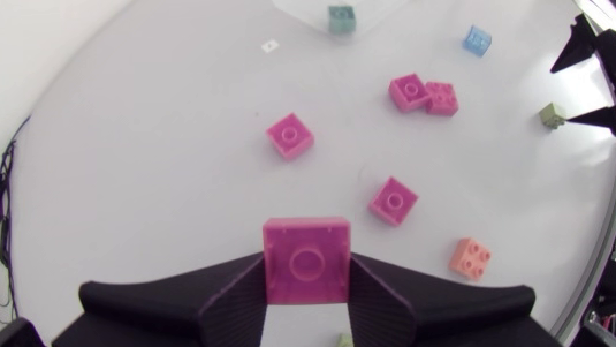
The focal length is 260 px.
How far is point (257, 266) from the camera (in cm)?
8.4
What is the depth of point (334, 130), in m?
0.249
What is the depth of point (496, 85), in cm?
25.2
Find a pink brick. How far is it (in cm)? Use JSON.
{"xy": [306, 241], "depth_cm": 9.5}
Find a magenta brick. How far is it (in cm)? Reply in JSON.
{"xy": [290, 136], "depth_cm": 23.5}
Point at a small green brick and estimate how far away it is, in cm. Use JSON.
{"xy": [342, 19], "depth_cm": 25.0}
